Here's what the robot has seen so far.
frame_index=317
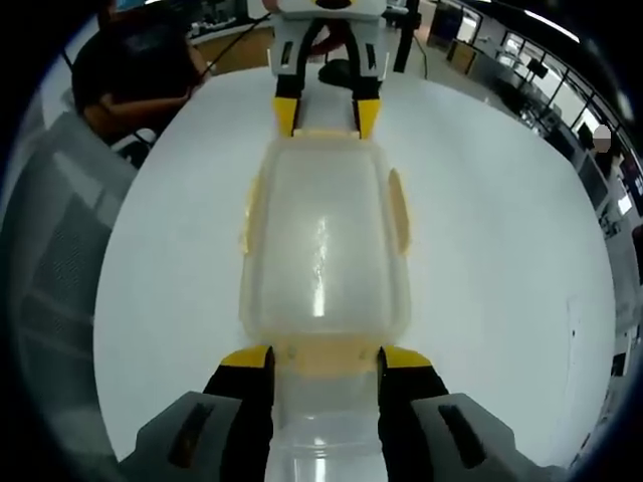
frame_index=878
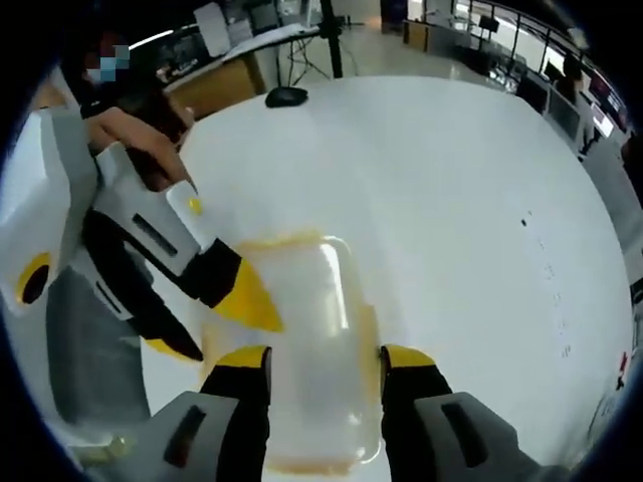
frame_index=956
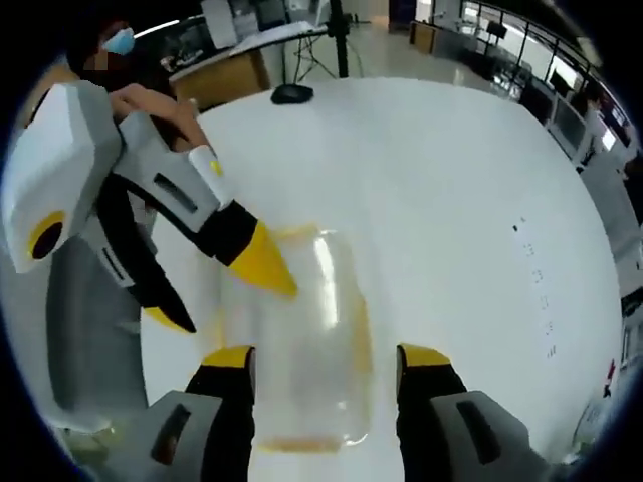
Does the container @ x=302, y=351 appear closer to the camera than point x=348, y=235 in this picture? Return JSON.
{"value": true}
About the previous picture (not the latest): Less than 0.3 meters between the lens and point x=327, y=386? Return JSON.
{"value": true}
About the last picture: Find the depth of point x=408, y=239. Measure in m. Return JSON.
{"value_m": 0.238}
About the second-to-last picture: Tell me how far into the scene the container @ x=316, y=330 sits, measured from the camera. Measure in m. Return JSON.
{"value_m": 0.192}
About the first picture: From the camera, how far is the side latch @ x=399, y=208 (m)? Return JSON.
{"value_m": 0.157}
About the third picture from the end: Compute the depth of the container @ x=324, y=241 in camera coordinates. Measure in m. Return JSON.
{"value_m": 0.146}
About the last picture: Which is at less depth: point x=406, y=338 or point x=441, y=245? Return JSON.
{"value": "point x=406, y=338"}
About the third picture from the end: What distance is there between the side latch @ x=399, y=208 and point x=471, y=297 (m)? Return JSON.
{"value_m": 0.094}
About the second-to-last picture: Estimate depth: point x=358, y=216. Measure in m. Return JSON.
{"value_m": 0.240}
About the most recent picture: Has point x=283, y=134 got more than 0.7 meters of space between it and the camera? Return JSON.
{"value": false}
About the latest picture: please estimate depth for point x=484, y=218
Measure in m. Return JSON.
{"value_m": 0.240}
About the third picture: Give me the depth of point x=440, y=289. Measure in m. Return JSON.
{"value_m": 0.210}
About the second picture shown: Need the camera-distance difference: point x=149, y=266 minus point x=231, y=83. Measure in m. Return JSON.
{"value_m": -0.839}
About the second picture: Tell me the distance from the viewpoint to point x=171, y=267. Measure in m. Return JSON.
{"value_m": 0.078}
